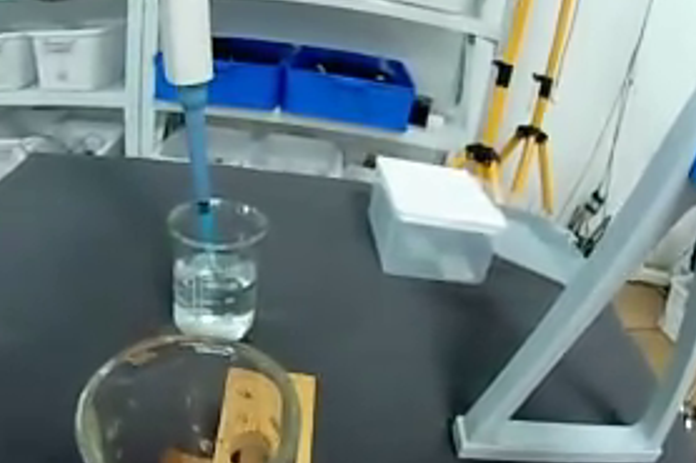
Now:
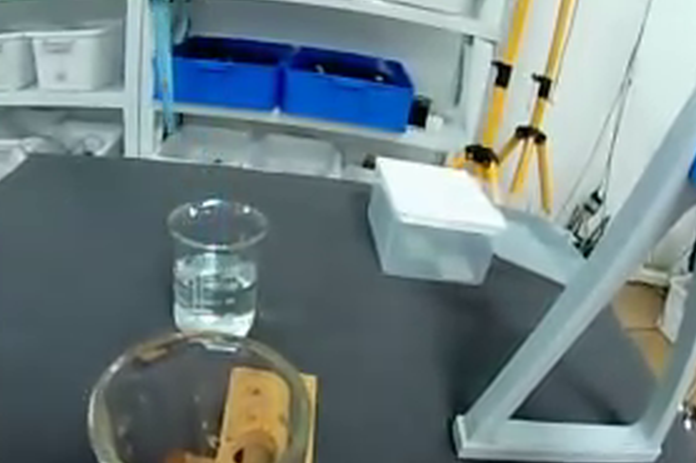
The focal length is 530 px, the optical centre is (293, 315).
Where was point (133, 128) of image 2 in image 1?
[134, 128]
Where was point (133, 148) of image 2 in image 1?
[134, 148]
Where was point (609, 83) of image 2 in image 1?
[610, 83]
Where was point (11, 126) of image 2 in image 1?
[12, 125]
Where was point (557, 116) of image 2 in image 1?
[558, 115]
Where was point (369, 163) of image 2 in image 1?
[370, 163]
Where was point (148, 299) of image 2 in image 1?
[148, 298]
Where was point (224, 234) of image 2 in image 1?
[223, 233]
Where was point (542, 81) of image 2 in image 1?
[543, 80]
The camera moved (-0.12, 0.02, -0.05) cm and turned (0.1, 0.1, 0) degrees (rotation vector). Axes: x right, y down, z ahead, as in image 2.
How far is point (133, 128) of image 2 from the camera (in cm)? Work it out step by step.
Same point in image 1: (134, 128)
Lens distortion: too large to triangulate
Depth by eye ≈ 172.6 cm
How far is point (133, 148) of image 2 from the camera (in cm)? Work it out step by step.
Same point in image 1: (134, 148)
Lens distortion: too large to triangulate
Depth by eye ≈ 177.2 cm
